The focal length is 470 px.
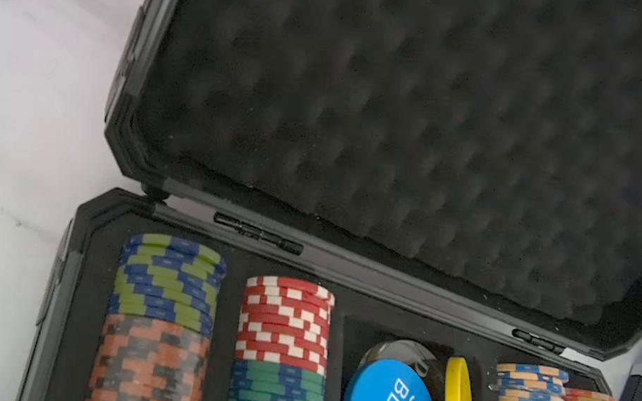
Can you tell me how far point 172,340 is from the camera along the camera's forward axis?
145 millimetres

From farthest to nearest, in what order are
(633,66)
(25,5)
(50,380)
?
(633,66) → (25,5) → (50,380)

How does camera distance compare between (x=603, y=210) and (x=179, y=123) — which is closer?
(x=179, y=123)

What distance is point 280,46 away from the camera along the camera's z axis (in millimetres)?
181

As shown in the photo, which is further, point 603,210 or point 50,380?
point 603,210

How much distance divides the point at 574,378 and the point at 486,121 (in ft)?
0.52

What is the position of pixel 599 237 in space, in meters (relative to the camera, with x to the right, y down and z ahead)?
(0.147, 0.021, 0.309)

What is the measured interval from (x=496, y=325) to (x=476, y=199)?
68 millimetres

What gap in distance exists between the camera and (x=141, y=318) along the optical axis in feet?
0.47

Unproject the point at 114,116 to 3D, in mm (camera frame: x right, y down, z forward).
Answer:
(-72, -28, 155)

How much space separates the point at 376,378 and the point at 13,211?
0.557 ft

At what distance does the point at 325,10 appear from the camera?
0.19 m

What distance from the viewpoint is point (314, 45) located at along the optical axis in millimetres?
192

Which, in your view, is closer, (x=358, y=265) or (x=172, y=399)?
(x=172, y=399)

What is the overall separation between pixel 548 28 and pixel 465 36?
38mm

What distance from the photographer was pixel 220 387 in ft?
0.54

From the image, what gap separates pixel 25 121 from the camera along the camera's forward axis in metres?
0.20

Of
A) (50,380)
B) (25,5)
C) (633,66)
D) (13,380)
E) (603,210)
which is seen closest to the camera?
(50,380)

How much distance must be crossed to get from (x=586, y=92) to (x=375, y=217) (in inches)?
4.35

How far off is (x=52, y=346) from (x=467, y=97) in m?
0.20

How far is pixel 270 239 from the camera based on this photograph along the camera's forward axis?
7.64 inches

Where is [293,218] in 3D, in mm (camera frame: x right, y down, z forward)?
(-13, 8, 206)

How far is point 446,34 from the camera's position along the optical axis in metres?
0.22
